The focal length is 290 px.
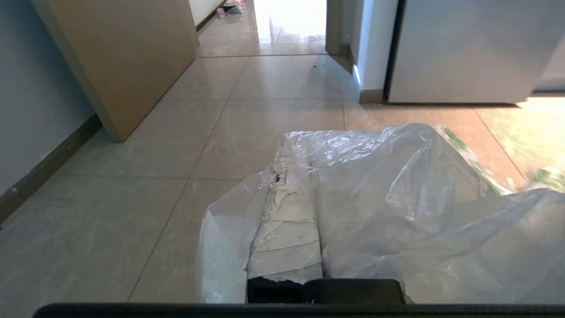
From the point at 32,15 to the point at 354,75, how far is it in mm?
1450

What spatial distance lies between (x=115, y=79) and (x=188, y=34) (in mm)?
857

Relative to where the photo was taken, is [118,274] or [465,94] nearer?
[118,274]

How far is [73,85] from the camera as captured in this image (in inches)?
50.40

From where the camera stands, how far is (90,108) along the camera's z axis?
138.2 cm

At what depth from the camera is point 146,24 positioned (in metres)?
1.46

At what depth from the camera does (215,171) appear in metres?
1.12

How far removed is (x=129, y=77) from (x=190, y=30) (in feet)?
2.86

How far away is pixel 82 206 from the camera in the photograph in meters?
1.03

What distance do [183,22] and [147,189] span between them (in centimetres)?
128.8

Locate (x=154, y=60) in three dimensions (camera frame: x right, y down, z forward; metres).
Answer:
(-0.689, -0.537, 1.535)

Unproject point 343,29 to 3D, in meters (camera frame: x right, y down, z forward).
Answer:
(0.394, -0.843, 1.830)

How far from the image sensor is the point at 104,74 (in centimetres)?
118.1

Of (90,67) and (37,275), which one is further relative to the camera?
(90,67)

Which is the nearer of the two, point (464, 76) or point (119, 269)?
point (119, 269)

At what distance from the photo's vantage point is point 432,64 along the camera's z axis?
1.24 meters

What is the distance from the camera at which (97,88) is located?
115.0 cm
